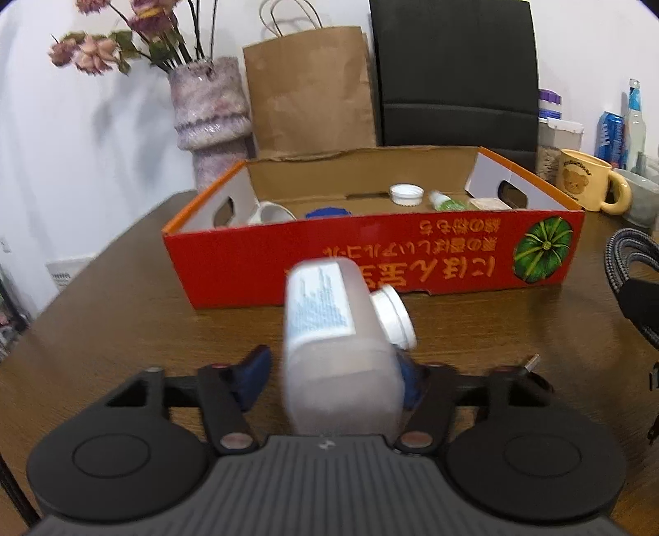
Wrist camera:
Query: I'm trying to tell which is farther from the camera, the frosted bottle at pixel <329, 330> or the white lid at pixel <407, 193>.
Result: The white lid.
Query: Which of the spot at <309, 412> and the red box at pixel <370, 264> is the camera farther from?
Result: The red box at pixel <370, 264>.
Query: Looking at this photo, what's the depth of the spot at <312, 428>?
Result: 9.8 centimeters.
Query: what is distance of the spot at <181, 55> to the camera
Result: 36.3 centimeters.
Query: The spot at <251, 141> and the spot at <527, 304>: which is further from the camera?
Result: The spot at <251, 141>.
